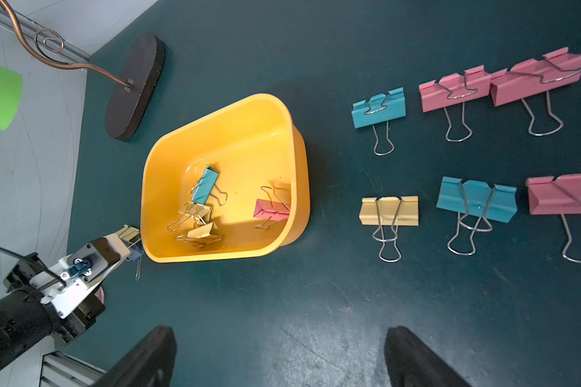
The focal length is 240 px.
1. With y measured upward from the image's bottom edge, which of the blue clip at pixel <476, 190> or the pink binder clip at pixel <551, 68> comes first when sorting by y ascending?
The blue clip
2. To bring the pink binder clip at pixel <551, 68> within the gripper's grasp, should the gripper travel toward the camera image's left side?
No
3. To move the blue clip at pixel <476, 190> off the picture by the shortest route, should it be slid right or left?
Right
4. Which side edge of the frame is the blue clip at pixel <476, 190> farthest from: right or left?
Left
